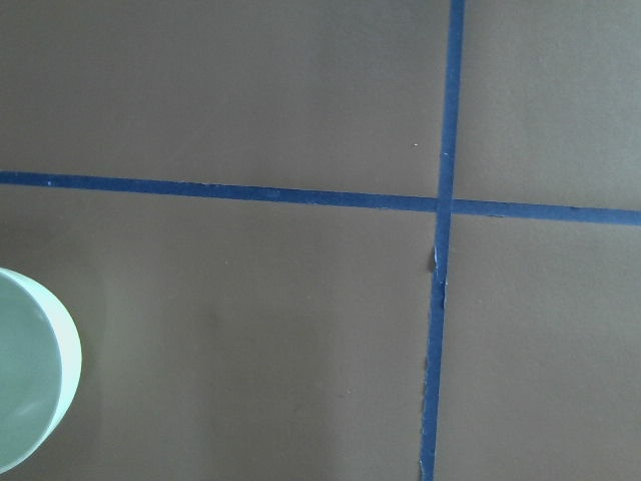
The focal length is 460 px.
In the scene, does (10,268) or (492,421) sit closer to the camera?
(492,421)

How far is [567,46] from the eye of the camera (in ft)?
1.050

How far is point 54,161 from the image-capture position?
1.126ft

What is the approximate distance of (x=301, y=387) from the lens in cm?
32.9

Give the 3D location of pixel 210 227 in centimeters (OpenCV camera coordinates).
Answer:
(-8.0, -0.8, 33.5)

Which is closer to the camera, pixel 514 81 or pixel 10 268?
pixel 514 81

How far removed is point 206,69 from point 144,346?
0.677 ft

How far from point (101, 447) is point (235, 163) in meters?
0.230

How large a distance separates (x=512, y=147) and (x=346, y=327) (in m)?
0.170

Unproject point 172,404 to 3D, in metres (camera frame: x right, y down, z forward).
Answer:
(-0.108, 0.120, 0.335)

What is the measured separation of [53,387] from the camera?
0.327 meters

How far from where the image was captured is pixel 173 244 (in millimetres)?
336

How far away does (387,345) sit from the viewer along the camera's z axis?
325 millimetres

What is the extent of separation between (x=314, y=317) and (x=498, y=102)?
0.197 m

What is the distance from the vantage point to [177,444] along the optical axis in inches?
13.16

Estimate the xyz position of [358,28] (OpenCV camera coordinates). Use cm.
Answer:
(2.6, -15.0, 33.0)

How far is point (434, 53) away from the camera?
32.6 centimetres

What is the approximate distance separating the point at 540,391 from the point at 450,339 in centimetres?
7.0

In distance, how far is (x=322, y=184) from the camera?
33.0cm

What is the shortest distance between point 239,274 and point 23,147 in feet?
0.620

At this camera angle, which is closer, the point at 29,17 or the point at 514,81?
the point at 514,81
